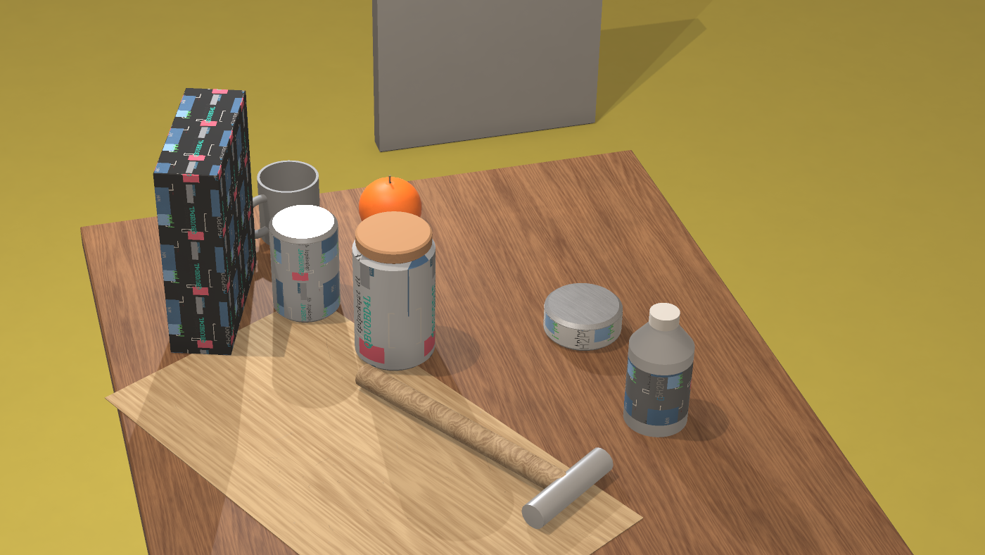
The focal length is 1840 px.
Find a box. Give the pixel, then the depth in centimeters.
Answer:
(206, 220), 186.0 centimeters

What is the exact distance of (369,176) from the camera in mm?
3495

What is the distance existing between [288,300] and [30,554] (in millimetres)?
864

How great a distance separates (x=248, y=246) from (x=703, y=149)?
1.719m

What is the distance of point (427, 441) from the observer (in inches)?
72.77

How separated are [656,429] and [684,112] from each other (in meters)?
1.939

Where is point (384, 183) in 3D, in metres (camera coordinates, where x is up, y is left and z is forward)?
(0.108, 0.124, 2.121)

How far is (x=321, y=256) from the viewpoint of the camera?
1962 millimetres

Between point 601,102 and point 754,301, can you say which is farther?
point 601,102

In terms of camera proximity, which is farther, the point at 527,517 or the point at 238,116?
the point at 238,116

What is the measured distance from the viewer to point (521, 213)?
7.215 feet

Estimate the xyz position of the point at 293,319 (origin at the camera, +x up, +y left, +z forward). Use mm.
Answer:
(-46, 216, 2004)

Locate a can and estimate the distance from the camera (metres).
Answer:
[304,263], 1.960 metres

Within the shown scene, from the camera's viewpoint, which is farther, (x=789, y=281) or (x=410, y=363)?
(x=789, y=281)

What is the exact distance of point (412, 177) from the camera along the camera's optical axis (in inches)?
137.56

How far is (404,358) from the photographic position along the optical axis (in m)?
1.928

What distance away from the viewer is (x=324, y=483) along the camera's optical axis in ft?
5.884

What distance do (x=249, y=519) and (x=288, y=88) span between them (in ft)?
6.946

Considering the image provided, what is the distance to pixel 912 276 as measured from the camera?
325.9 cm
